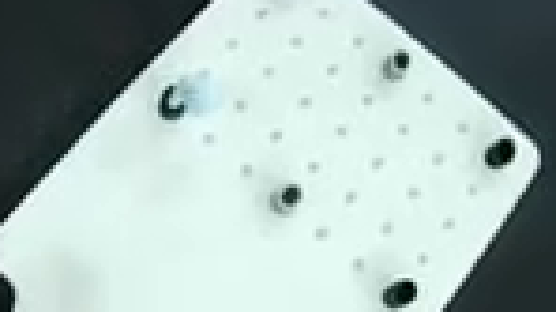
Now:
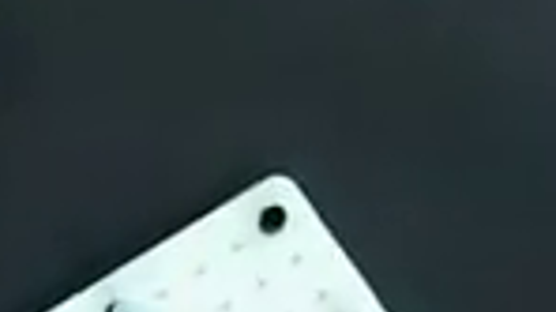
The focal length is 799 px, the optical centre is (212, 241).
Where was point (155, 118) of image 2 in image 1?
out of view
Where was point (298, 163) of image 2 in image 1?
out of view
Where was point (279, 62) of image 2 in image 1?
out of view
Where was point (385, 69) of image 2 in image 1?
out of view
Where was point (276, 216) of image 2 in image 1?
out of view
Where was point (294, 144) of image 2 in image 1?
out of view
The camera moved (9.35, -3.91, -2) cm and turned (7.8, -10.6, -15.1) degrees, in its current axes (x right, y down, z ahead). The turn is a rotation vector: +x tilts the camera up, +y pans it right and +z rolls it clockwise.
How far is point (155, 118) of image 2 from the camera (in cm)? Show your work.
Same point in image 1: out of view, so can't triangulate
Depth ≈ 38.6 cm
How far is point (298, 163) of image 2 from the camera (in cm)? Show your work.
Same point in image 1: out of view, so can't triangulate
Depth ≈ 37.9 cm
